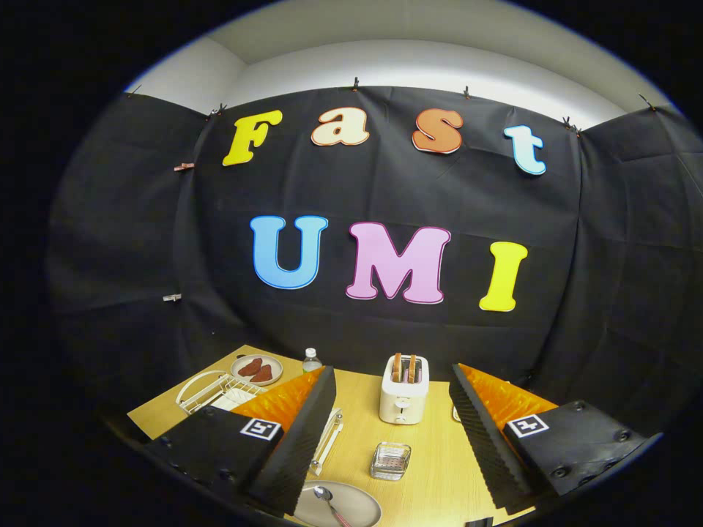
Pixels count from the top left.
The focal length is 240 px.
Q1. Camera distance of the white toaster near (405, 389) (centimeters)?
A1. I'd estimate 52.7 centimeters.

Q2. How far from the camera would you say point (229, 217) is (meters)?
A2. 1.003 meters.

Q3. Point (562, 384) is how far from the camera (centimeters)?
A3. About 61.4 centimeters from the camera.

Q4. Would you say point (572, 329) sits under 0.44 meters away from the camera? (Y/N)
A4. N

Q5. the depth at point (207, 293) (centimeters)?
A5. That's 105.5 centimeters.

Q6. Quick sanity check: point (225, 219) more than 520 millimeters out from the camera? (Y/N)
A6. Y

